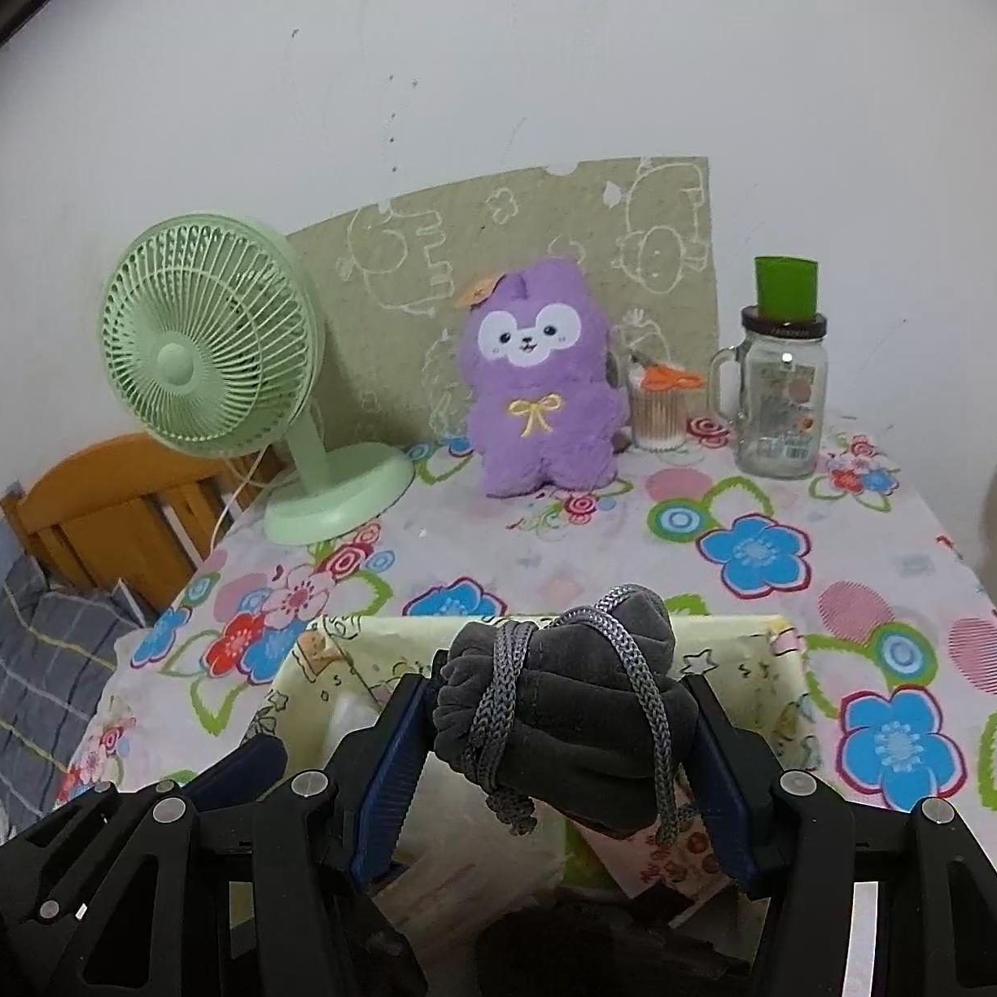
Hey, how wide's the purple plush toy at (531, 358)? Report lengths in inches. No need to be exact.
5 inches
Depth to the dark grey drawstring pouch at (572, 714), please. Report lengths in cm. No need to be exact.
10 centimeters
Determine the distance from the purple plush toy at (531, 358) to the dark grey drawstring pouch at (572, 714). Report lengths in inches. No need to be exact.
14 inches
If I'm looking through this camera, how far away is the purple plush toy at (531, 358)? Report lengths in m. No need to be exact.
0.39 meters
